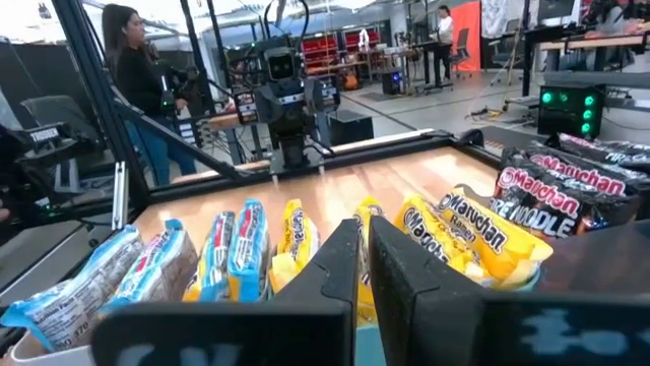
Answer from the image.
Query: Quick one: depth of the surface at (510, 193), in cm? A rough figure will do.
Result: 34cm
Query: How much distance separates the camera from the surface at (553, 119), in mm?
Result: 3078mm
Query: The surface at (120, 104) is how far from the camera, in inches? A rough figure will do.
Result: 26in
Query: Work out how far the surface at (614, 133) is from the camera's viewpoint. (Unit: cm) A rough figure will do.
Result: 265cm
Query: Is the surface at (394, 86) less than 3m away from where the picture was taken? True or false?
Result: false
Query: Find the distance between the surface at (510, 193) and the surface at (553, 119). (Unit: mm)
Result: 3411mm
